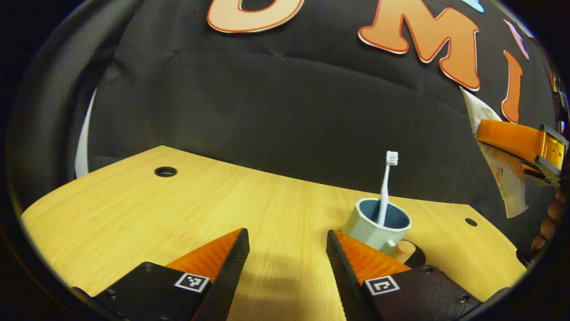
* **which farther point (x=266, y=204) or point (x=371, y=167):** point (x=371, y=167)
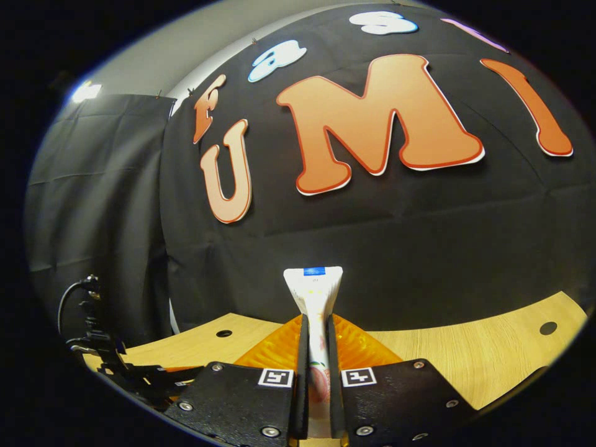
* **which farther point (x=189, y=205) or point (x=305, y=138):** point (x=189, y=205)
